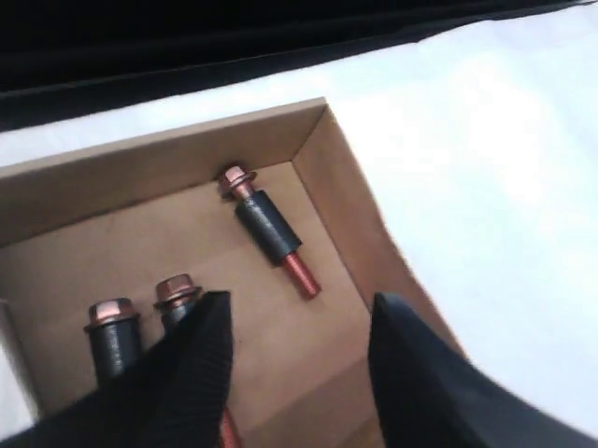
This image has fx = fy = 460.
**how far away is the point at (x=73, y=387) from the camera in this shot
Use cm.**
about 16.7 cm

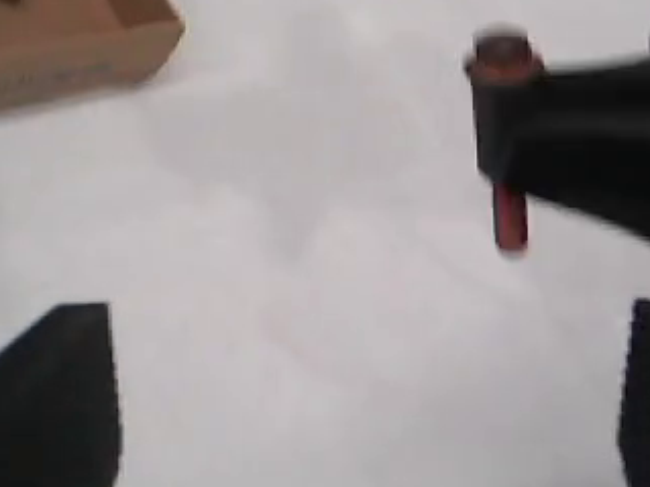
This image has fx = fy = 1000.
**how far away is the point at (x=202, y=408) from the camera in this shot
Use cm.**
about 47.2 cm

